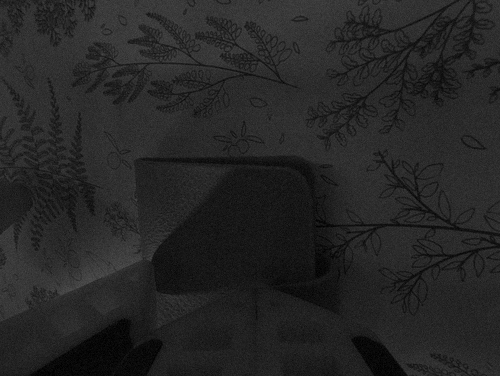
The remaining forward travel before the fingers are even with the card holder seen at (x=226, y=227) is 15mm.
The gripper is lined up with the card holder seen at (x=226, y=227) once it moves 9mm left and 18mm up.
